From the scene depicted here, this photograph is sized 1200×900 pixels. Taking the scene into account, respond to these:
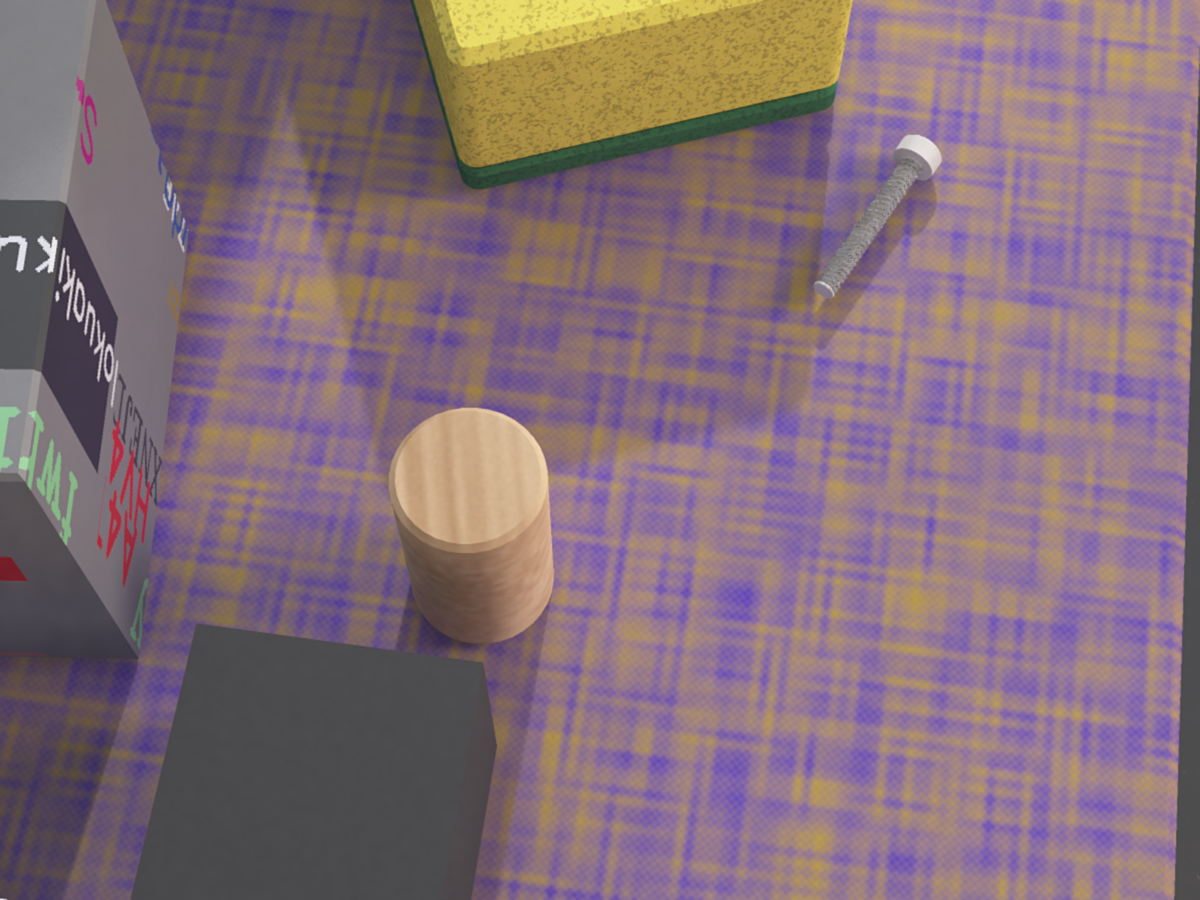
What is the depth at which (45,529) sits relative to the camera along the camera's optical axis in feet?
0.862

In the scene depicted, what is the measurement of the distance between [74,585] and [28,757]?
1.49 inches

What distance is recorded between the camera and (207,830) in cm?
26.0

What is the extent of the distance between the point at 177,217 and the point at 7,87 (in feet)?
0.204

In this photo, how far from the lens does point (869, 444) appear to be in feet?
1.068

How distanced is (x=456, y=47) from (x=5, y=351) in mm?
92

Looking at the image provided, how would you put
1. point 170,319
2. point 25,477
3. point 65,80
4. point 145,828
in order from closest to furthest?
1. point 25,477
2. point 65,80
3. point 145,828
4. point 170,319

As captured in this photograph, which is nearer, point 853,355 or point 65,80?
point 65,80

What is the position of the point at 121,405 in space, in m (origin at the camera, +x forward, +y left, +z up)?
(0.296, 0.070, 0.007)

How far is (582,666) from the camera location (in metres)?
0.310

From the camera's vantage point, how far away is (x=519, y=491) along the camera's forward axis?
0.279 meters

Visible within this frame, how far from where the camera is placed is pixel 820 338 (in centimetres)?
33.4

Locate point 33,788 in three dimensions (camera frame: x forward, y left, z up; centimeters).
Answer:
(30.2, 8.4, -5.0)

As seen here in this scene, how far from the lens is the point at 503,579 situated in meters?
0.288

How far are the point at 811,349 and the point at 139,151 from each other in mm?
111

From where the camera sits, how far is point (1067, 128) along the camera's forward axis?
0.351 metres

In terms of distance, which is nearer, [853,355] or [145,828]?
[145,828]

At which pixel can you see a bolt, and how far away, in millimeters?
[909,168], 341 millimeters
